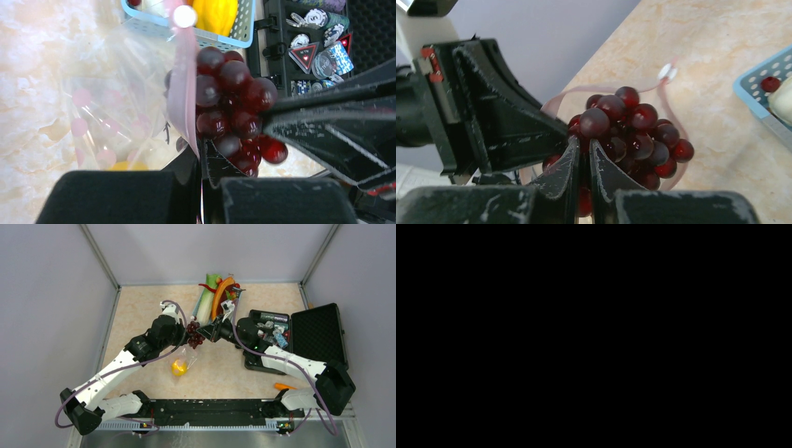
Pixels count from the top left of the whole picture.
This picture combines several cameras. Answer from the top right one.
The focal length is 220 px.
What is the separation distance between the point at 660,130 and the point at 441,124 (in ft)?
0.496

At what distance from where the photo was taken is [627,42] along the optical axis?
2.008 ft

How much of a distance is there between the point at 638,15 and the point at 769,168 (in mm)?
517

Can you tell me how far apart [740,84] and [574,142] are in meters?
0.254

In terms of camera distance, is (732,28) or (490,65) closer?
(490,65)

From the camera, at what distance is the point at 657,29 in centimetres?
56.4

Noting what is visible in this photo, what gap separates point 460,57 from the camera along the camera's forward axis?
0.464ft

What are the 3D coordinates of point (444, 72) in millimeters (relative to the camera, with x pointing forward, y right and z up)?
(134, -91, 24)

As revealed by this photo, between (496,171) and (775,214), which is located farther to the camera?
(775,214)

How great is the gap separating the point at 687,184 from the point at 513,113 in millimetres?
289

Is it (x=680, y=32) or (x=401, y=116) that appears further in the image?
(x=680, y=32)

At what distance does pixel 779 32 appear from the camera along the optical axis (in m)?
0.372

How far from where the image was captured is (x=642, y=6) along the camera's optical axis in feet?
2.152

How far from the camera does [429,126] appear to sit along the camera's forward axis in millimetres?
144

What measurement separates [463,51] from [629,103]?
115 millimetres

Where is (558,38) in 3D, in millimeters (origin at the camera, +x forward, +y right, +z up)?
(677, -107, 225)

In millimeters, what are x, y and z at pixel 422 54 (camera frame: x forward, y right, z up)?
(129, -101, 34)

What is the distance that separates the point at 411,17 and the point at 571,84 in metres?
0.551

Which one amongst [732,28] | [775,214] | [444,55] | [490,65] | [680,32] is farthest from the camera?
[680,32]

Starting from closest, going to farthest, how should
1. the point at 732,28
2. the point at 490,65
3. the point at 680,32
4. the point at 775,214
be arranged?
the point at 490,65 → the point at 775,214 → the point at 732,28 → the point at 680,32

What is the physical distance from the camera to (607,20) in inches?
28.35

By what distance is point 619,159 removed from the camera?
0.149 meters

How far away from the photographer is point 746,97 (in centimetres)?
26.8
